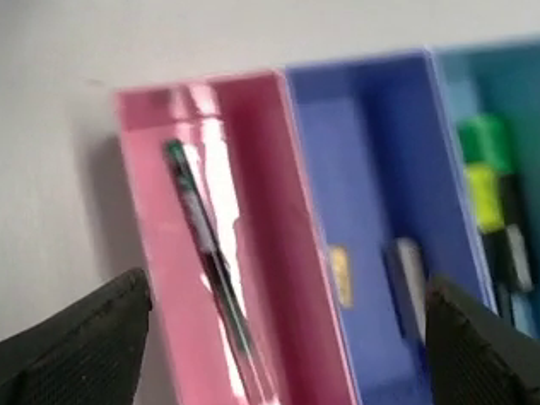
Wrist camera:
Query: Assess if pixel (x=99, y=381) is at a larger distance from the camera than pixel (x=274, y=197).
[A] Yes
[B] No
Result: [B]
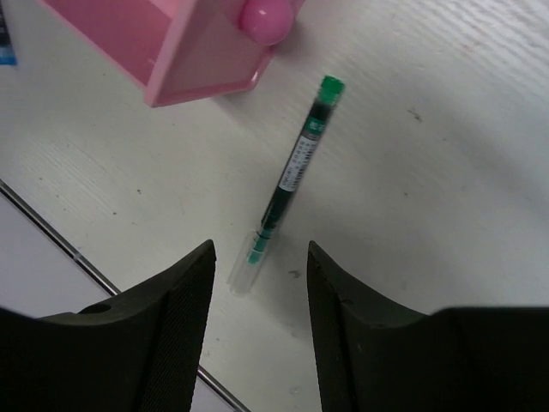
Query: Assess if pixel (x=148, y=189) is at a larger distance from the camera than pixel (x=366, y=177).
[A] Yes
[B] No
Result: [A]
